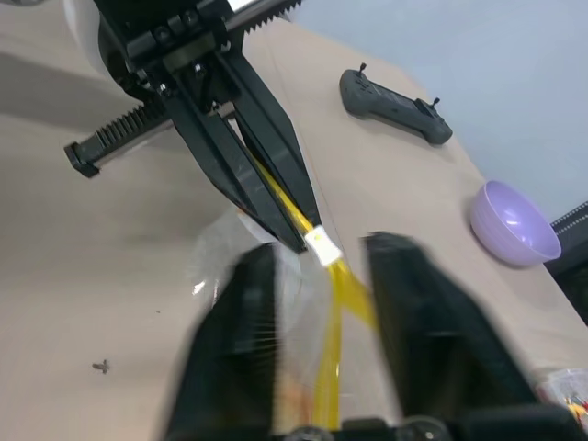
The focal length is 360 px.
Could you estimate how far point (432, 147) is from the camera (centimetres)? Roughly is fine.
62 cm.

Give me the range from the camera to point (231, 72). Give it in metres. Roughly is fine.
0.13 m.

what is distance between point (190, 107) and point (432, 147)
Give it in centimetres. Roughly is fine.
57 cm.

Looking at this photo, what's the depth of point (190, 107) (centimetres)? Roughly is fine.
13 cm.

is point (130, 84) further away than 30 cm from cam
Nope.

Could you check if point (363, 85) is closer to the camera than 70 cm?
Yep.

